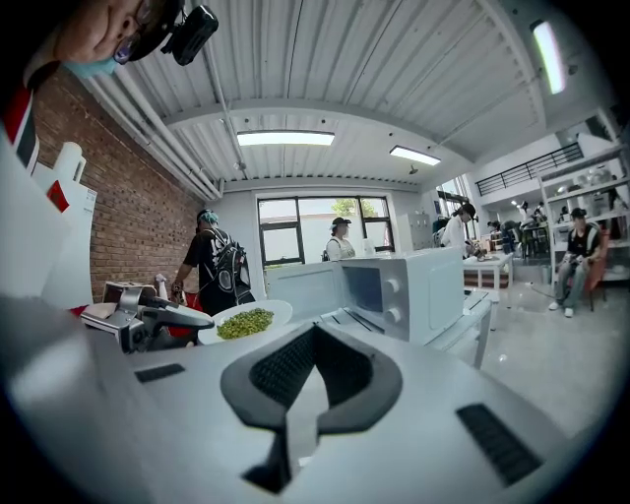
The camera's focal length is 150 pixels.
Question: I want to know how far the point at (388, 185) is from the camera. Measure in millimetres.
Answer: Around 2970 millimetres.

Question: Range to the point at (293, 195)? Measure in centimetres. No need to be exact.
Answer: Around 283 centimetres.

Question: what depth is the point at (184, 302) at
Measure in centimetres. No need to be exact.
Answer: Around 94 centimetres.

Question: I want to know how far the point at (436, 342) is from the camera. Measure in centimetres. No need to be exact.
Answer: Around 25 centimetres.

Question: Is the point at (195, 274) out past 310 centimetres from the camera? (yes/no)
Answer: No.

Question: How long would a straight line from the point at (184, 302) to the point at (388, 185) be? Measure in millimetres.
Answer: Around 3863 millimetres.

